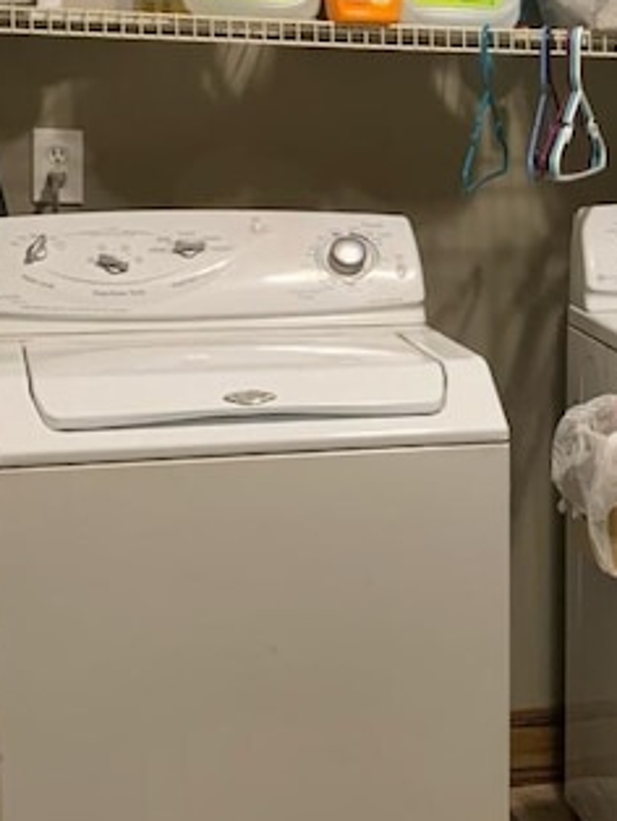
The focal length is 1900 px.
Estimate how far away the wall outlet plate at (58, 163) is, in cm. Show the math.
Edge pixels: (58, 127), (58, 211)
Real size: about 13.3 cm
Apparent size = 211 - 127 = 84 px
Depth = focal length * real size / apparent size = 1900 * 13.3 / 84 = 300.8 cm
